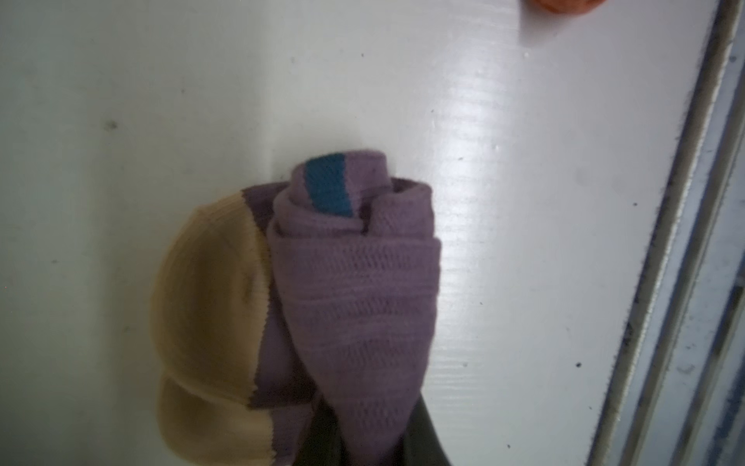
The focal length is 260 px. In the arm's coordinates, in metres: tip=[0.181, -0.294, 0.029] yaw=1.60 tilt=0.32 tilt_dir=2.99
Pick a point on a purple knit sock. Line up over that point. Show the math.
Purple knit sock: at (366, 367)
Where the gripper would land: (367, 348)
Error right in the image: about -0.003 m
Error up in the image: about 0.025 m (as if seen from straight overhead; perspective puts the point's pixel below the landing spot)
Image right, in the arm's axes = (cos(yaw), sin(yaw)) = (cos(1.60), sin(1.60)) = (-0.029, 1.000)
Image up, in the arm's axes = (-sin(yaw), cos(yaw)) = (-1.000, -0.029)
Move = error right * image right + error up * image up = -0.003 * (-0.029, 1.000) + 0.025 * (-1.000, -0.029) = (-0.025, -0.004) m
Goal = tip + move = (0.181, -0.294) + (-0.025, -0.004) = (0.156, -0.298) m
Length of the move = sqrt((-0.025)^2 + (-0.004)^2) = 0.025 m
Lined up before the move (within 0.02 m)? 0.025 >= 0.02, so no
